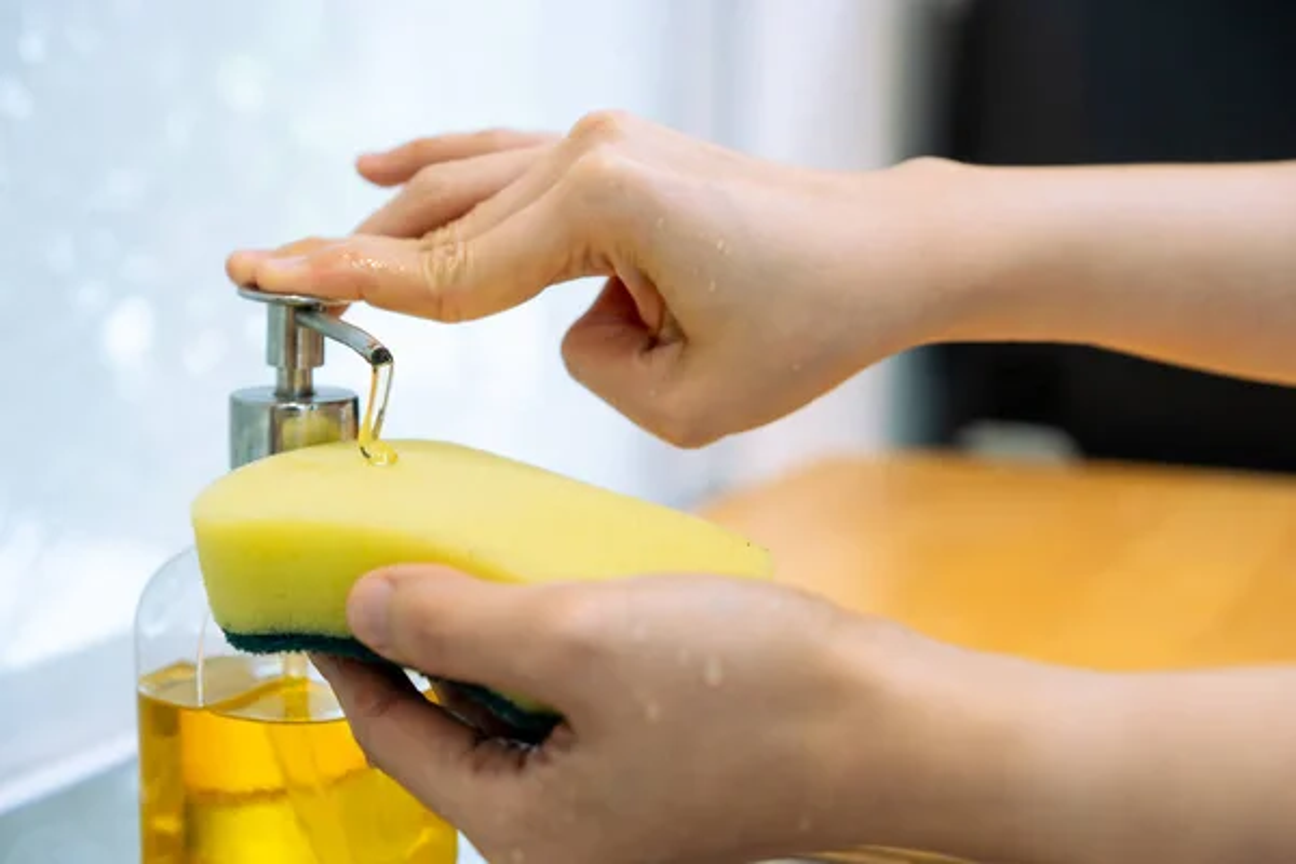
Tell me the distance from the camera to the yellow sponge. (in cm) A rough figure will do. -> It's 50 centimeters away.
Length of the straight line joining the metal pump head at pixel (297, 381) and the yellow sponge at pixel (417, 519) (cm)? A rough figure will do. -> Somewhere around 7 centimeters.
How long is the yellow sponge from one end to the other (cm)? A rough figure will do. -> 12 centimeters or so.
